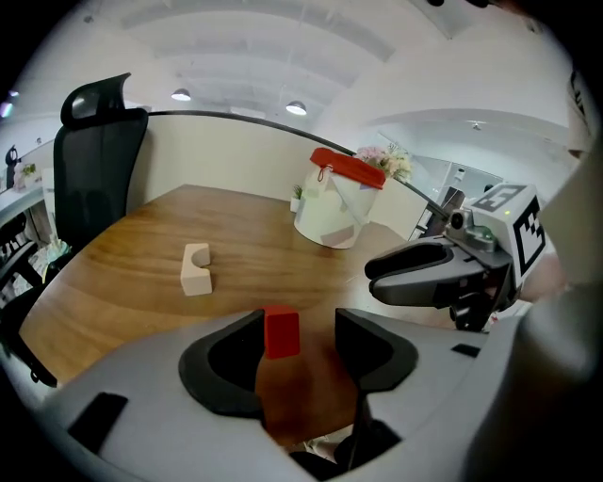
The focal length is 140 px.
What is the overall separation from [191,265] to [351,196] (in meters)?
0.279

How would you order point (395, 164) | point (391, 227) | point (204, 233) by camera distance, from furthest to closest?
point (391, 227)
point (395, 164)
point (204, 233)

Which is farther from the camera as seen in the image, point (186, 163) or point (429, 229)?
point (429, 229)

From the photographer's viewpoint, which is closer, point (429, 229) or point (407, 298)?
point (407, 298)

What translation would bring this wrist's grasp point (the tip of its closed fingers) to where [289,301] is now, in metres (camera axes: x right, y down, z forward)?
(-0.025, 0.022, 0.057)

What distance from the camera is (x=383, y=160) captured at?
390 mm

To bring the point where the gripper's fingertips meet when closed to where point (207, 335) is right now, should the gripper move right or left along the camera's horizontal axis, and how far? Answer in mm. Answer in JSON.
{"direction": "left", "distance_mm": 57}

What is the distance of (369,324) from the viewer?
0.061 metres

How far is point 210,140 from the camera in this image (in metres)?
0.385

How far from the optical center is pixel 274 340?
0.352 feet

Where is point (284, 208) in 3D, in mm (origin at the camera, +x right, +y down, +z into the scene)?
(-65, -109, 470)

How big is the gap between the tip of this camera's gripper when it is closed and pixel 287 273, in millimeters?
105

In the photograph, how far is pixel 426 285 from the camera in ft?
0.297

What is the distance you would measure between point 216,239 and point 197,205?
0.572 ft

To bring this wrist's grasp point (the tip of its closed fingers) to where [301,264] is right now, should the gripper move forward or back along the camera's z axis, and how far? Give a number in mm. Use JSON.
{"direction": "forward", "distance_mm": 129}

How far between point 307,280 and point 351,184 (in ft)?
0.632

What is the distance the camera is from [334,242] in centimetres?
31.5

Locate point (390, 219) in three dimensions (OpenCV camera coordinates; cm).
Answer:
(49.9, -12.0, 73.7)

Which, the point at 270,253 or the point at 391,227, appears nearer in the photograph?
the point at 270,253

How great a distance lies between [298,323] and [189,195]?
0.466 meters

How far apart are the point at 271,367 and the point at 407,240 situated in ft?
3.561

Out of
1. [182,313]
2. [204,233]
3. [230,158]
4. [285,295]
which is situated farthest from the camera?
[230,158]

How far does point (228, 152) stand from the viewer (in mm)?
424

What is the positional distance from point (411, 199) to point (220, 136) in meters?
0.973

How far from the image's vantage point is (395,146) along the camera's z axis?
379mm

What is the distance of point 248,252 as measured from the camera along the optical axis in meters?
0.225

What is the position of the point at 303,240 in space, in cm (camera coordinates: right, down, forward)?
(0.1, 0.0, 31.5)
